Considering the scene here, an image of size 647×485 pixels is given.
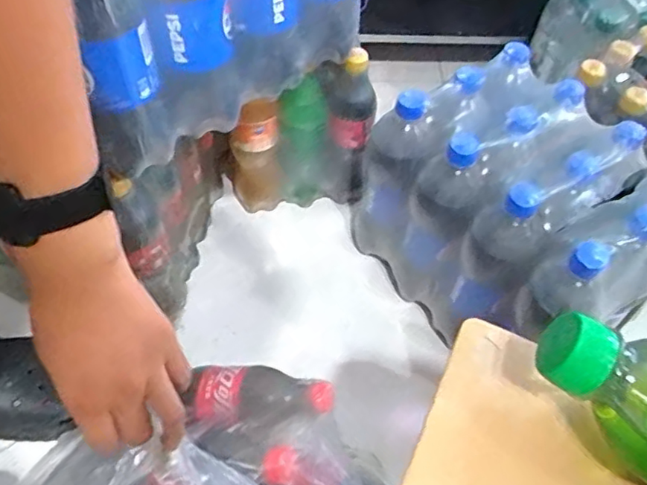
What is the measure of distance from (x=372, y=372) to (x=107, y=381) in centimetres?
40.5

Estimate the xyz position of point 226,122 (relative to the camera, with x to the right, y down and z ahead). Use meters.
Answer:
(-0.094, -0.117, 0.579)

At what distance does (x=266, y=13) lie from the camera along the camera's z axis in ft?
1.76

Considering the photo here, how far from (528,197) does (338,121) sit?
10.81 inches

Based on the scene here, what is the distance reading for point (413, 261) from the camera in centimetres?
69.7

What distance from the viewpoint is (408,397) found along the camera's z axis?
0.68 m

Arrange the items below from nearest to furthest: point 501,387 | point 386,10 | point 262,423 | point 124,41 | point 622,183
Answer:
point 501,387, point 124,41, point 262,423, point 622,183, point 386,10

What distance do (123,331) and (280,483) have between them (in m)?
0.21

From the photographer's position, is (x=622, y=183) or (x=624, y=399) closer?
(x=624, y=399)

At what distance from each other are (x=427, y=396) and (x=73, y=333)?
1.476ft

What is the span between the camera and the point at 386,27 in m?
1.02

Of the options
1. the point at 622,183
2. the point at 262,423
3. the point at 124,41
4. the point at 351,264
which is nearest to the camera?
the point at 124,41

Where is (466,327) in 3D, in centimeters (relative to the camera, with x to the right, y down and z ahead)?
(7.0, 4.1, 28.3)

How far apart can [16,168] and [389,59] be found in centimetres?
86.6

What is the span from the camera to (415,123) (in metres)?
0.63

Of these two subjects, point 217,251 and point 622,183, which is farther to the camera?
point 217,251

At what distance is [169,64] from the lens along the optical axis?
1.647 feet

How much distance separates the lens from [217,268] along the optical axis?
0.80 m

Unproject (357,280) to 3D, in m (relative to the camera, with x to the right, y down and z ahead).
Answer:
(0.046, 0.051, 0.784)

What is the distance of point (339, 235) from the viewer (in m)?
0.82

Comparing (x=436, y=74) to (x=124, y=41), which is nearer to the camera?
(x=124, y=41)

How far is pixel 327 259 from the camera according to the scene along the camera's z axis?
0.81m

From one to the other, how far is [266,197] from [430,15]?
46.9 cm
